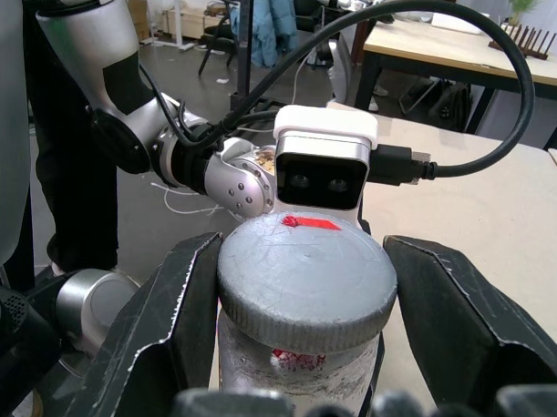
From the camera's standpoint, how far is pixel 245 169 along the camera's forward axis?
29.8 centimetres

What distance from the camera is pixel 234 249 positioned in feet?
0.30

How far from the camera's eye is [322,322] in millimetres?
75

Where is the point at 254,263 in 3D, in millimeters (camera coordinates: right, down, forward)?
(-6, 14, 89)

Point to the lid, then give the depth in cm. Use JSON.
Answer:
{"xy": [306, 273], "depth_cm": 8.7}

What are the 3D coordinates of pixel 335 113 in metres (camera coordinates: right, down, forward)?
(0.026, -0.044, 0.165)

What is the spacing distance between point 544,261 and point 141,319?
0.45 m

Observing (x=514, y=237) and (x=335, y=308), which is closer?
(x=335, y=308)

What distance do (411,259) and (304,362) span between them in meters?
0.04

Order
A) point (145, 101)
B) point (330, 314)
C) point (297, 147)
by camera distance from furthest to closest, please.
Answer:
point (145, 101), point (297, 147), point (330, 314)

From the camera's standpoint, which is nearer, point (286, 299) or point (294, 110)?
point (286, 299)

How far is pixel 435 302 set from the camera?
0.242 feet

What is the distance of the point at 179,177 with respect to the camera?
1.072ft

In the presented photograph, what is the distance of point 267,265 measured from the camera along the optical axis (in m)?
0.09

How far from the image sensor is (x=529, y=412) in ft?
0.17

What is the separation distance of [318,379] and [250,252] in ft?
0.11

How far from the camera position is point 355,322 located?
7.7cm

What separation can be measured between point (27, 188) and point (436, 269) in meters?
0.30
